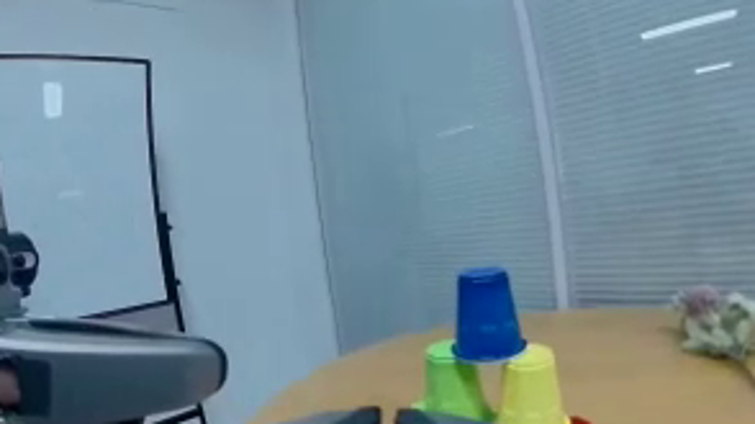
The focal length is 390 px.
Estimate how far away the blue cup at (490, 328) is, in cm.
35.7
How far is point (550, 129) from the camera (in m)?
0.994
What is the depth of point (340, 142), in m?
1.616
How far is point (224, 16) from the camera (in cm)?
175.3
